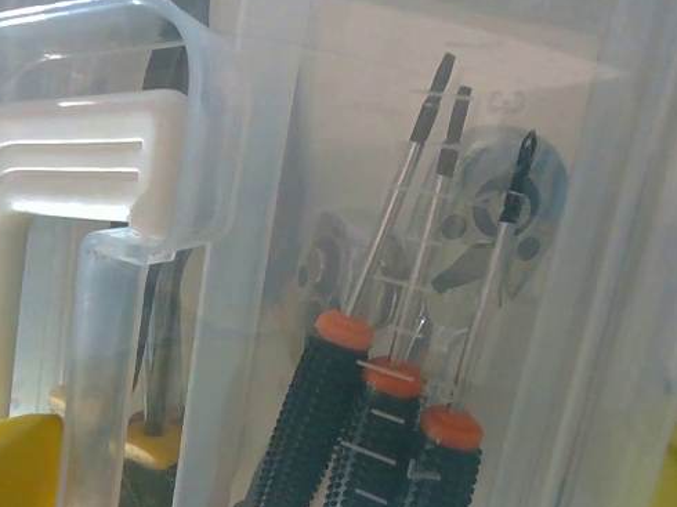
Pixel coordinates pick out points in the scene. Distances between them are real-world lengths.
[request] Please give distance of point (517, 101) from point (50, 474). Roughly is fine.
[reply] 15 cm
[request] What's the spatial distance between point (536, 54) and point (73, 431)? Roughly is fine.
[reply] 15 cm
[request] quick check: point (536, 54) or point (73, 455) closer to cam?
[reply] point (73, 455)
